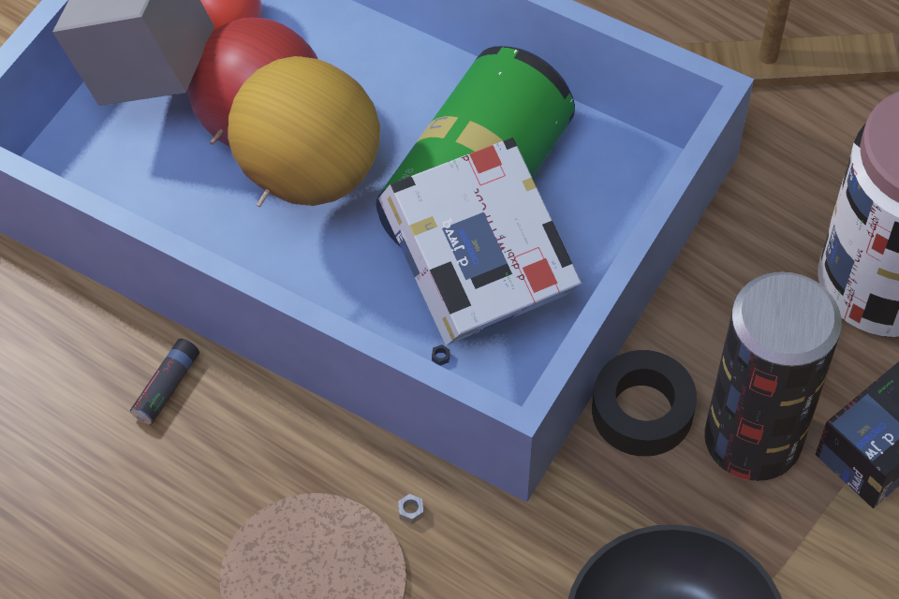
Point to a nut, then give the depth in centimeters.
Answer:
(440,350), 110.2 centimeters

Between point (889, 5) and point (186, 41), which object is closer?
point (186, 41)

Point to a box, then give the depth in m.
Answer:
(478, 241), 1.048 m

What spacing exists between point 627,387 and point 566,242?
3.90 inches

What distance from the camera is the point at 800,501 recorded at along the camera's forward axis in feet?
3.475

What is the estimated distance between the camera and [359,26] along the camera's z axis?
48.21 inches

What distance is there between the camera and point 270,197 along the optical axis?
1.158 m

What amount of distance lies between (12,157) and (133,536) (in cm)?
21.8

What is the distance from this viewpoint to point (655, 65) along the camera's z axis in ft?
3.702

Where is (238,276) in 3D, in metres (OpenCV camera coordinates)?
(-0.111, -0.012, 1.045)

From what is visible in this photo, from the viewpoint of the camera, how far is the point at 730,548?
101.4 cm

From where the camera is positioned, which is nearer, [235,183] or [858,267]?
[858,267]

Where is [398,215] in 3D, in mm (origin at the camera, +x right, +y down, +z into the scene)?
(-27, -44, 1049)

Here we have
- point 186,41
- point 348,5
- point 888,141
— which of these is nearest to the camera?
point 888,141

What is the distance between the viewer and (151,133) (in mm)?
1182

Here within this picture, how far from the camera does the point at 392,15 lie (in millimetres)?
1225

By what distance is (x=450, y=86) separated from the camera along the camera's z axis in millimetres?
1200

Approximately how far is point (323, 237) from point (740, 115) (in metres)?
0.247

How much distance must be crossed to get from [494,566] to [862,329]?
25.0 centimetres
